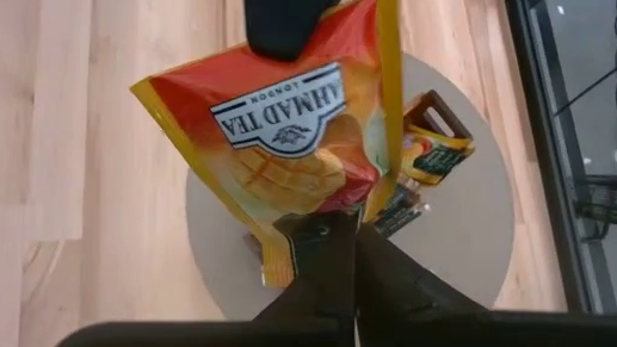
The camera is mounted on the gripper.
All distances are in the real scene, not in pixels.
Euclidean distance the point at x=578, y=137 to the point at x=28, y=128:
187.3 cm
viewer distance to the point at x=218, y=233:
38.2 cm
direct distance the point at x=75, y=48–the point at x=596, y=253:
183.4 cm
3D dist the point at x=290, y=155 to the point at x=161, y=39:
37.9 cm
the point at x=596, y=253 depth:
151.1 cm
